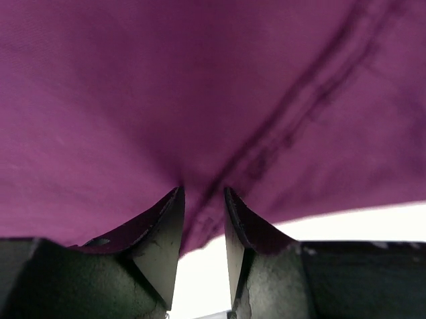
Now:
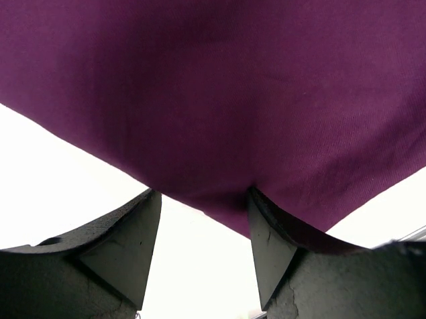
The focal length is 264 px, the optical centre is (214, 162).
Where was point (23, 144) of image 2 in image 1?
out of view
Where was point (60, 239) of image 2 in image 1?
on the gripper
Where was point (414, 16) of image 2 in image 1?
out of view
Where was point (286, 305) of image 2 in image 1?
on the gripper
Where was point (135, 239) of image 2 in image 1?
on the gripper
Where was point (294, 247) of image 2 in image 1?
on the gripper
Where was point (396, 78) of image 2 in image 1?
out of view
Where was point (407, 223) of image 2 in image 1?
out of view
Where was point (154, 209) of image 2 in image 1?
on the gripper
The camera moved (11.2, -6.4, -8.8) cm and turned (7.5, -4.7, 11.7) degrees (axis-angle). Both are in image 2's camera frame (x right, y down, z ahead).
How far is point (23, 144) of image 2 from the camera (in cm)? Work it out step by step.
Same point in image 1: out of view, so can't triangulate
Depth ≈ 16.1 cm
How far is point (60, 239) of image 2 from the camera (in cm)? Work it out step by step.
Same point in image 1: it moves with the camera, so can't triangulate
Depth ≈ 7.5 cm
